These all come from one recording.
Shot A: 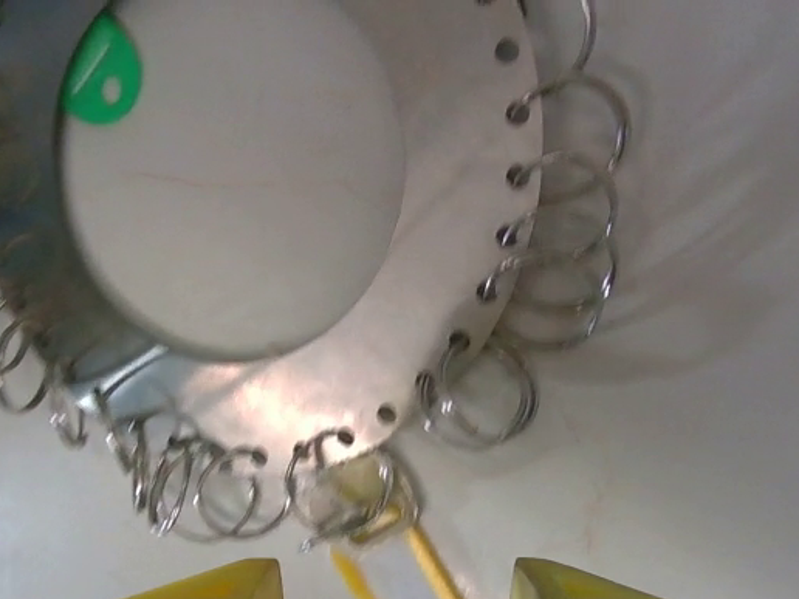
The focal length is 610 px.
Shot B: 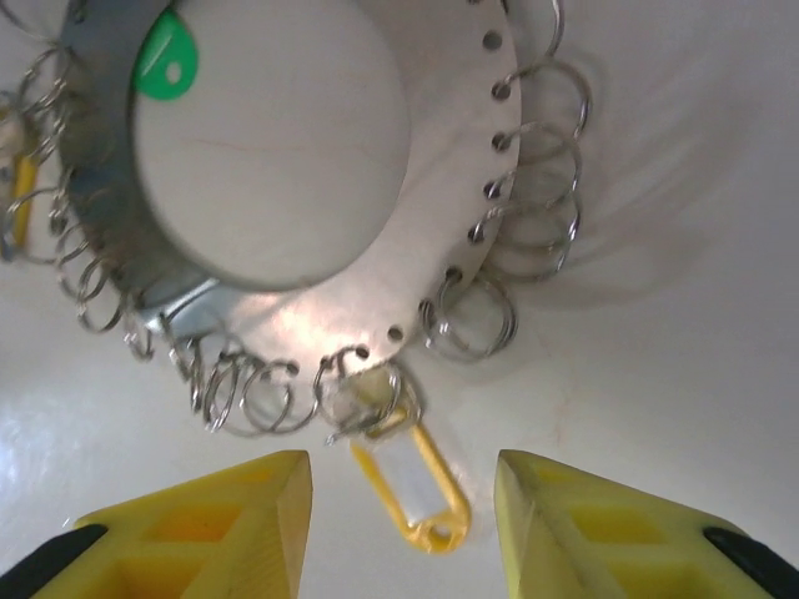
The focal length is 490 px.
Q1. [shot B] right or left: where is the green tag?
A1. Left

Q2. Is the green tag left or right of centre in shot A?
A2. Left

